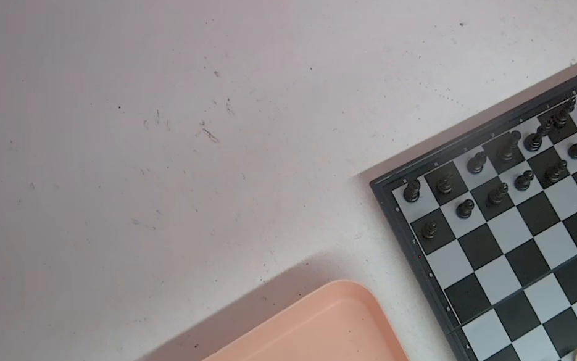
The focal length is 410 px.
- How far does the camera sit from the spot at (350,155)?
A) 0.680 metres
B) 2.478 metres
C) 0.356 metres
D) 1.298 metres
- C
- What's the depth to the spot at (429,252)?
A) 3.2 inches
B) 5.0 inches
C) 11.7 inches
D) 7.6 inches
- C
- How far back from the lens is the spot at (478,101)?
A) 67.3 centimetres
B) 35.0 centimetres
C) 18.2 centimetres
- B
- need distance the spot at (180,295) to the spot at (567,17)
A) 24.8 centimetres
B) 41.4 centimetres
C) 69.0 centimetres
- B
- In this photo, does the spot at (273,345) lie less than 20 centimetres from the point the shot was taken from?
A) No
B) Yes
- A
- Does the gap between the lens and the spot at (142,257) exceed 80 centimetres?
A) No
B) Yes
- A
